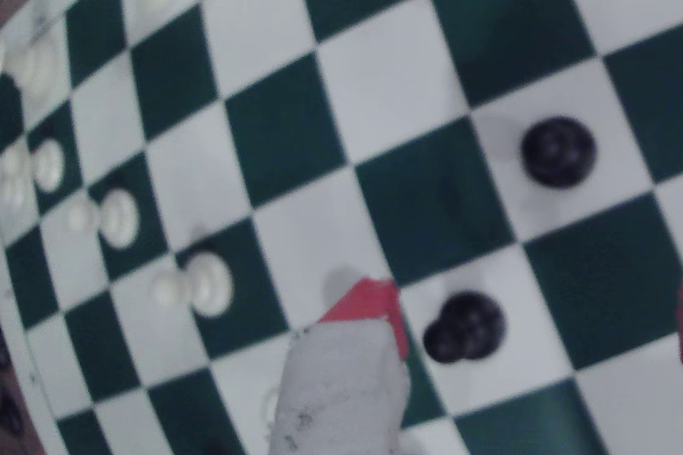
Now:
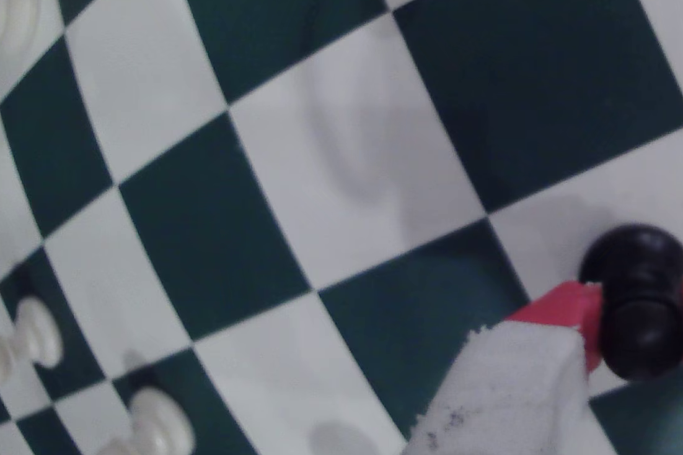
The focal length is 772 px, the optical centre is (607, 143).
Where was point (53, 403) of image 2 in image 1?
[110, 283]
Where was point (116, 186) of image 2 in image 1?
[222, 101]
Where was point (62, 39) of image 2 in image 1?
[199, 4]
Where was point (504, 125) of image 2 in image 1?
[486, 58]
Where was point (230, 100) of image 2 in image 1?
[319, 43]
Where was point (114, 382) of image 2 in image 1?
[176, 254]
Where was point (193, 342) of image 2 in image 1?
[253, 210]
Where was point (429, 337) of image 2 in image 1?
[423, 196]
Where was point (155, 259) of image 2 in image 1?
[240, 150]
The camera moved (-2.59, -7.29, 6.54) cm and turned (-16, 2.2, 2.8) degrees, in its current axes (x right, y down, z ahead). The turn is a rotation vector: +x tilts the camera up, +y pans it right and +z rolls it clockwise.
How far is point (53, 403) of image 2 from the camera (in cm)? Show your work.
Match in image 1: (110, 283)
Lens distortion: too large to triangulate
Depth by eye ≈ 14.1 cm
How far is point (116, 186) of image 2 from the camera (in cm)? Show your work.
Match in image 1: (222, 101)
Lens distortion: too large to triangulate
Depth by eye ≈ 12.8 cm
